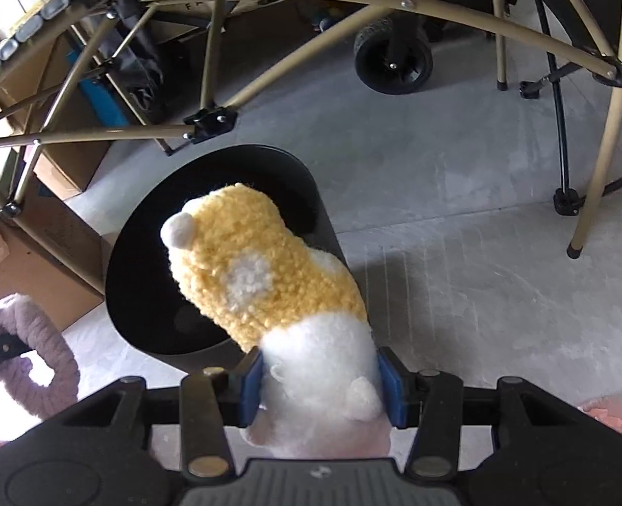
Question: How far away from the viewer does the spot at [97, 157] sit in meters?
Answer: 1.068 m

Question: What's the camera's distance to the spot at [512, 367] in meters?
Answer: 0.418 m

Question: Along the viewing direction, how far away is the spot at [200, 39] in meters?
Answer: 1.269 m

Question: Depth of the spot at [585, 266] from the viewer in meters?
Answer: 0.447 m

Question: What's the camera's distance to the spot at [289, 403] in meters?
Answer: 0.109 m

